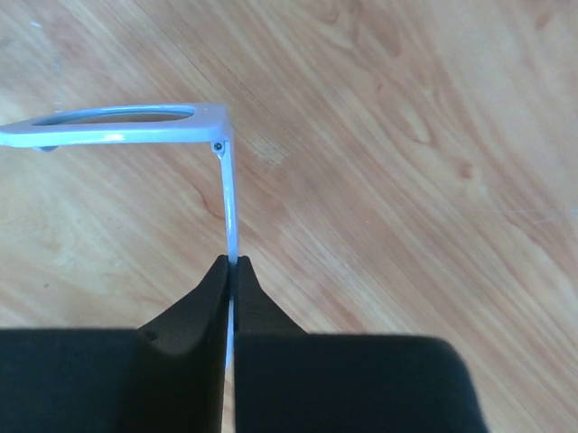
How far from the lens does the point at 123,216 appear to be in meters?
0.21

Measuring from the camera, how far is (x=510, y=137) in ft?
0.77

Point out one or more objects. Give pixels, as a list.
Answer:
- sunglasses [115, 127]

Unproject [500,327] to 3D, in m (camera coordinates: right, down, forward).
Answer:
(0.146, 0.077, 0.285)

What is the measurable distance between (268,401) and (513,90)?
0.24m

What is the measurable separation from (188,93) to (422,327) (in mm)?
213

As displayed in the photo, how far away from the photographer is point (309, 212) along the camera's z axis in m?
0.23

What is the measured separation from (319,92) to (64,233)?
158 millimetres

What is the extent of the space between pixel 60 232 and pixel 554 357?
1.149 feet

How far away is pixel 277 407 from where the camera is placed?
0.098 ft

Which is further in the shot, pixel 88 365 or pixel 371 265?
pixel 371 265

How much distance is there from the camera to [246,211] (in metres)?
0.22

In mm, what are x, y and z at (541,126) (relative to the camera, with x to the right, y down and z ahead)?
(143, -51, 236)

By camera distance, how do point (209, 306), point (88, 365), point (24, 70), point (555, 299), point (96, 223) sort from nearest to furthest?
point (88, 365) < point (209, 306) < point (24, 70) < point (96, 223) < point (555, 299)

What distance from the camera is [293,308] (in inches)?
9.79

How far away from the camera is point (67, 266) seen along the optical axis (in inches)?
8.29

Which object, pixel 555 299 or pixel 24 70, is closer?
pixel 24 70

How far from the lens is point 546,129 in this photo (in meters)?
0.24
